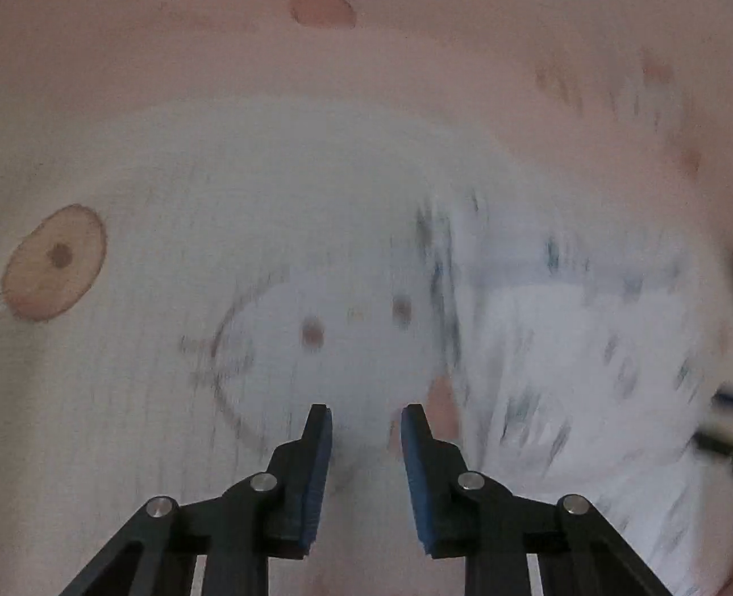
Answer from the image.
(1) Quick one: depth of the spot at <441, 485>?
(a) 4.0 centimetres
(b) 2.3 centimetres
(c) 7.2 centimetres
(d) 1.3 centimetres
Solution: c
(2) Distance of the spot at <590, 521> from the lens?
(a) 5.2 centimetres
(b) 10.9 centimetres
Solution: a
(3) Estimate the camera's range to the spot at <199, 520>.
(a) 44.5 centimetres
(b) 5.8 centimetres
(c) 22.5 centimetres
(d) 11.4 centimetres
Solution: b
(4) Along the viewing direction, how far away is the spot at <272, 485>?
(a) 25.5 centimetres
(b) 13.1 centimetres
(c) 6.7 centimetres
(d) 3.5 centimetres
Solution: c
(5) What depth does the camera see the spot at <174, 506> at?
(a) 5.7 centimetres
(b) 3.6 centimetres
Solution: a
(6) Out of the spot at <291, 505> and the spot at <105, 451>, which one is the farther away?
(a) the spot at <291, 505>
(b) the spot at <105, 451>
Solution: b
